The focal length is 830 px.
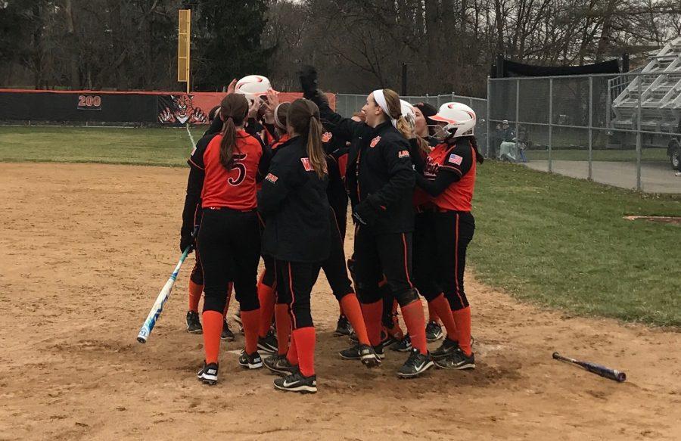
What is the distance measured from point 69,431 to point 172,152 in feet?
78.0

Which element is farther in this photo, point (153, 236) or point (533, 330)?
point (153, 236)

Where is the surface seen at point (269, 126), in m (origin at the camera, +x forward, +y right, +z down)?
(6.73, -0.58, -0.76)

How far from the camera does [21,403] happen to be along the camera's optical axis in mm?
5156

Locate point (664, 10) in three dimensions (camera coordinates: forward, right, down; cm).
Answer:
(3656, 1435, -931)

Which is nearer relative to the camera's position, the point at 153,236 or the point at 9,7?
the point at 153,236

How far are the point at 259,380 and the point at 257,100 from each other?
7.11ft

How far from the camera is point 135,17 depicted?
2211 inches

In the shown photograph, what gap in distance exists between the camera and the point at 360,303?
646cm

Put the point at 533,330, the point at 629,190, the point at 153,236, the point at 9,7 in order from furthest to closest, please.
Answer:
the point at 9,7 → the point at 629,190 → the point at 153,236 → the point at 533,330

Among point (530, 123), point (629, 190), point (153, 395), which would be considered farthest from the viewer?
point (530, 123)

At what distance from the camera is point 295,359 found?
5762mm

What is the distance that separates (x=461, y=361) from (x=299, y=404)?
58.1 inches

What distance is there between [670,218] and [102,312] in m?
9.99

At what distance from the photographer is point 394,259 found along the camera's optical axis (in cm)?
586

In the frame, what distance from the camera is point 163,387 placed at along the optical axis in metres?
5.46

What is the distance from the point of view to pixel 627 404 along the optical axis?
5406 mm

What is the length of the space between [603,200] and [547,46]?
26.9m

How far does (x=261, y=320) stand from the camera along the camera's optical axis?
21.1 feet

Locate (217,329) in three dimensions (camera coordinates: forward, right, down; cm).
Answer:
(570, -85, 75)

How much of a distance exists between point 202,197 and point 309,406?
1684 millimetres

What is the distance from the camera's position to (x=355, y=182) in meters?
6.36

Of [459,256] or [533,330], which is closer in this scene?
[459,256]
